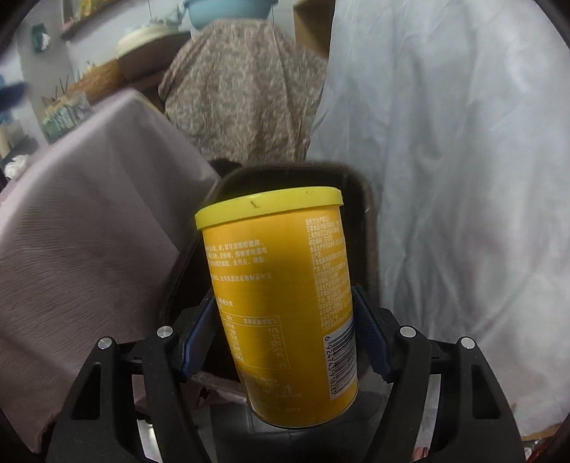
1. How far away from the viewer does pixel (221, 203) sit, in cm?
In this image, the depth of pixel (221, 203) is roughly 7.5 cm.
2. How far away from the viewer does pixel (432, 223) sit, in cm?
In this image, the depth of pixel (432, 223) is roughly 19.8 cm.
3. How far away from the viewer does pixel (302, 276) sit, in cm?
In this image, the depth of pixel (302, 276) is roughly 7.5 cm.
